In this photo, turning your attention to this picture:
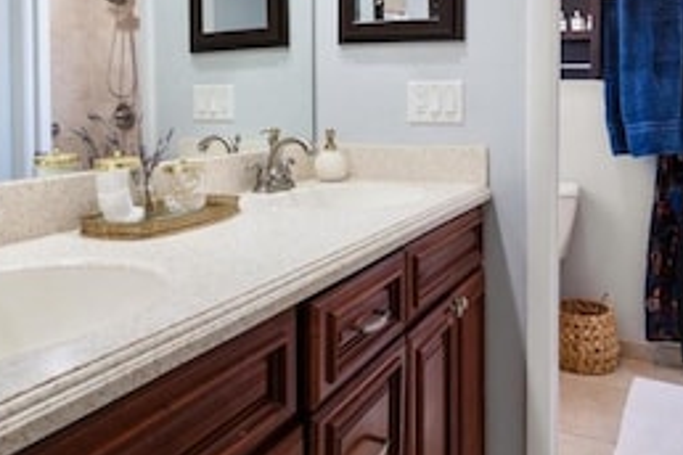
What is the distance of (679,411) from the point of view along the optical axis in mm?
2477

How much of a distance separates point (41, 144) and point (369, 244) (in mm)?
644

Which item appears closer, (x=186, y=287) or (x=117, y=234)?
(x=186, y=287)

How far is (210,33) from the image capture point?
62.8 inches

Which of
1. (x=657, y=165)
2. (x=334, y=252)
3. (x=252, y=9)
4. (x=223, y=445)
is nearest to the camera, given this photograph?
(x=223, y=445)

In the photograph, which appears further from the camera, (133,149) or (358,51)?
(358,51)

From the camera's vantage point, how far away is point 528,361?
1.79m

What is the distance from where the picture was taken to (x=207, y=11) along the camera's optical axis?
5.18 ft

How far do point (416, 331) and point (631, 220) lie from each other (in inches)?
71.6

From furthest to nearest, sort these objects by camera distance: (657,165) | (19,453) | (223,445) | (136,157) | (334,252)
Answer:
1. (657,165)
2. (136,157)
3. (334,252)
4. (223,445)
5. (19,453)

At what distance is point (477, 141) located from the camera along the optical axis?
1.73 metres

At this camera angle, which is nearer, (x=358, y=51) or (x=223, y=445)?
(x=223, y=445)

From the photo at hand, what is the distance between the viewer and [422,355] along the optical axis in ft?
4.60

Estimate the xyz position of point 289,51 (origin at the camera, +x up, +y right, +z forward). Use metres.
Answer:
(0.52, -0.15, 1.83)

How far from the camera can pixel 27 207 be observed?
1180 mm

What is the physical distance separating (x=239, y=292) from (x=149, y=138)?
75 cm

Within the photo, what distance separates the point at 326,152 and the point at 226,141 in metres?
0.30

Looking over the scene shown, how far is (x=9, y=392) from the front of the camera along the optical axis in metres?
0.57

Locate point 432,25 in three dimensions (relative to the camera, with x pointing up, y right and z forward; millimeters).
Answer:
(560, 248, 1706)

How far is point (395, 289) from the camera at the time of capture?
1.27 metres

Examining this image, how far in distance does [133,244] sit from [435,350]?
2.25 feet

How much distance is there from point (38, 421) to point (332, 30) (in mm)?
1497

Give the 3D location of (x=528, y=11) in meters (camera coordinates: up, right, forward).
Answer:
(0.56, 0.47, 1.59)
